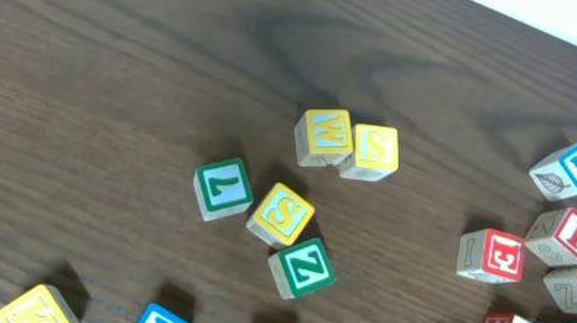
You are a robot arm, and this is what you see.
**Question:** From the camera's view, to catch the block located at (37, 317) before it topples sideways into the yellow cube located at (284, 214), put the support on its left or right side?
**Answer:** right

**Question:** If the yellow cube located at (284, 214) were slid straight toward the block located at (37, 317), would it move left or right across the image?
**Answer:** left

